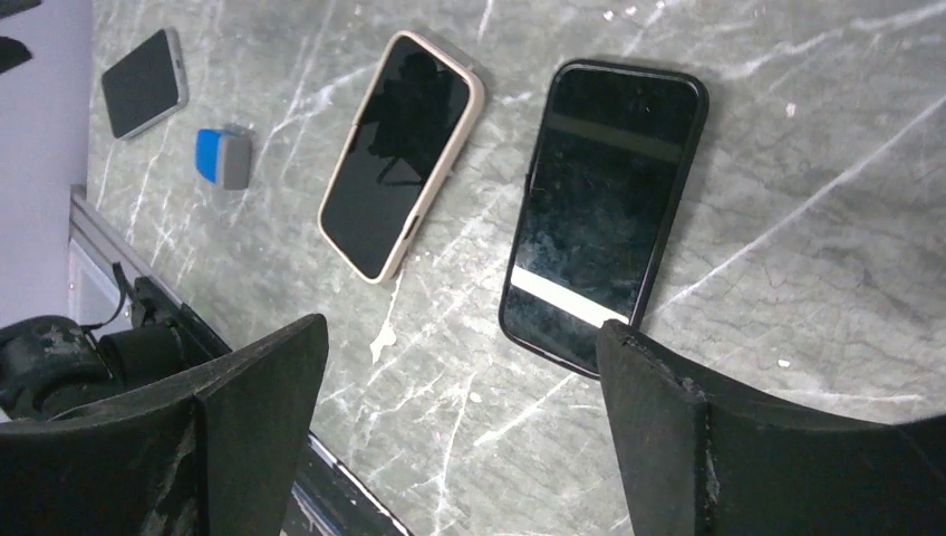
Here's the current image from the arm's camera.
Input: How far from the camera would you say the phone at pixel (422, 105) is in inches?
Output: 11 inches.
